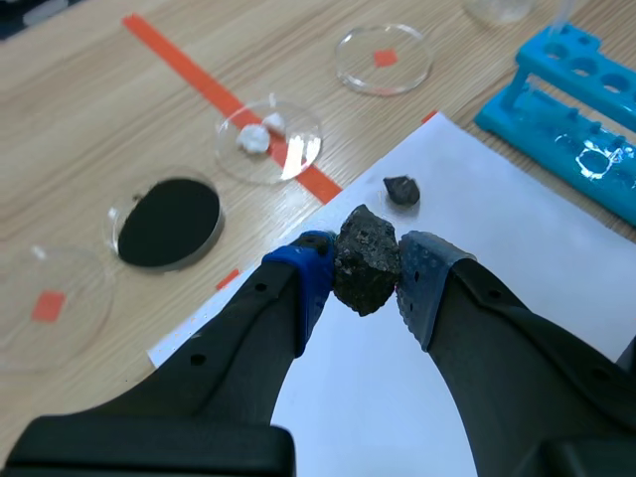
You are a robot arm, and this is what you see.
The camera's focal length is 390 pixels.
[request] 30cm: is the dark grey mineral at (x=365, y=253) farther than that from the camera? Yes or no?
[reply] No
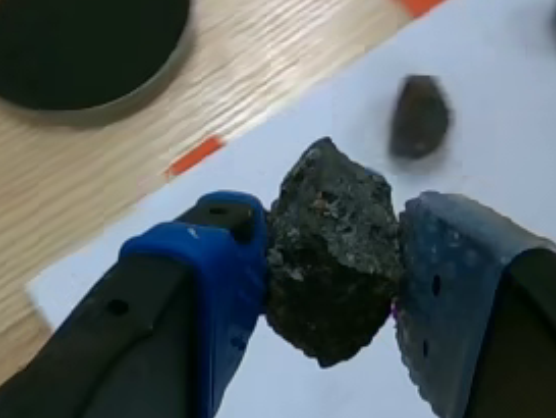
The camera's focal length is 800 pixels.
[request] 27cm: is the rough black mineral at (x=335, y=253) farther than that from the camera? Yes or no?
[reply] No
